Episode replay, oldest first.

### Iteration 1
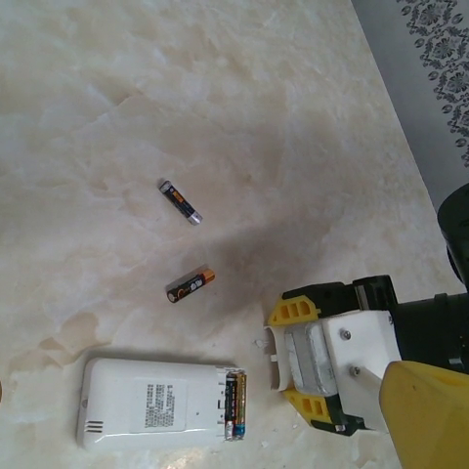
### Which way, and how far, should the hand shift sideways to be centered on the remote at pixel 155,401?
Left: 22 mm


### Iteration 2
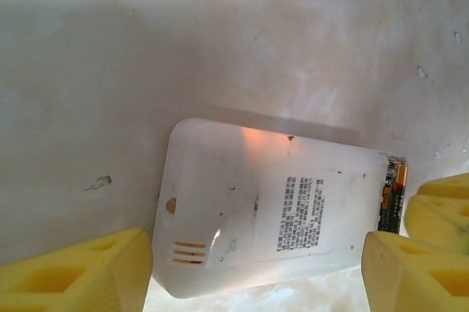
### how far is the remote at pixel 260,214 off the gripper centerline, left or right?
Right: 1 mm


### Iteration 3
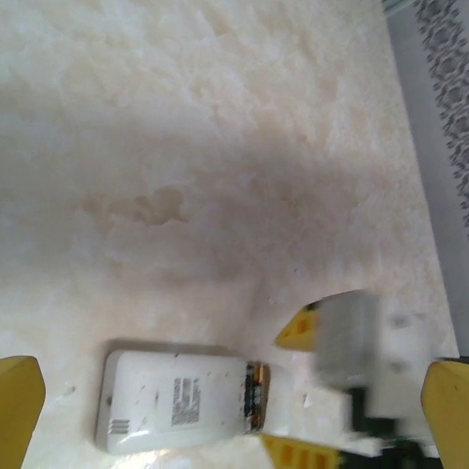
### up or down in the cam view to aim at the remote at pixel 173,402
Down


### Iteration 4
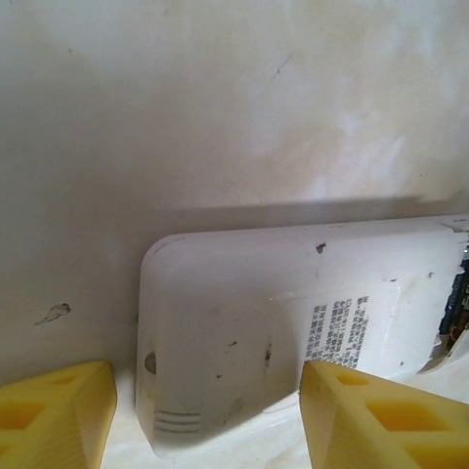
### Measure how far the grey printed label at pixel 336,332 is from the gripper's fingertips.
35 mm

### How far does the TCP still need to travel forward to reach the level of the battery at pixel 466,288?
32 mm

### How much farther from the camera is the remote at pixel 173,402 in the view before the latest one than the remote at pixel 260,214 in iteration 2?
109 mm

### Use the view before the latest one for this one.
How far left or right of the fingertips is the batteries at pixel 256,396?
Right: 17 mm

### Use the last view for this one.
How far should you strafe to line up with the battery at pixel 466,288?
Right: 82 mm

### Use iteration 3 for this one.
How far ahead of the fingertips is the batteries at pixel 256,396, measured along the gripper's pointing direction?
131 mm

